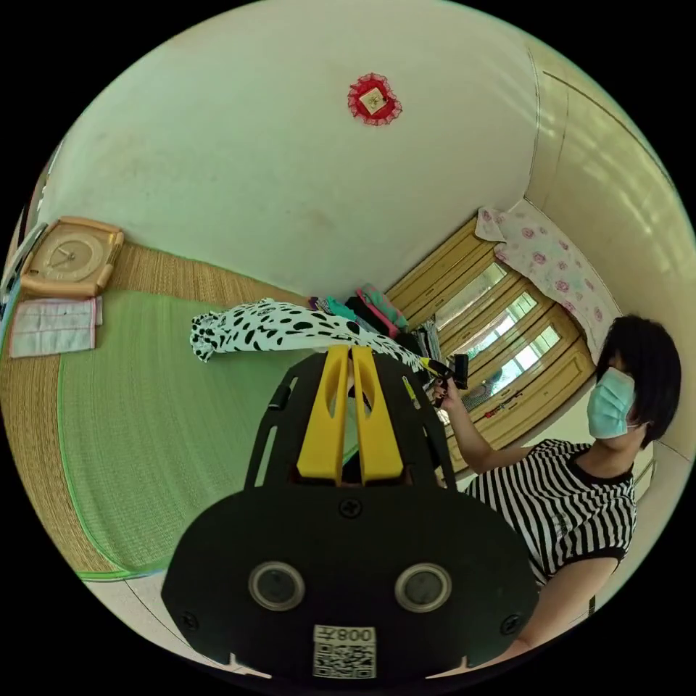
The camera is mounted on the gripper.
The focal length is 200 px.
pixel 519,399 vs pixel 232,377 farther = Pixel 519,399
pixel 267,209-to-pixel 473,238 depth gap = 800 millimetres
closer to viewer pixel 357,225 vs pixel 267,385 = Pixel 267,385
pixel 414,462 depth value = 64 millimetres
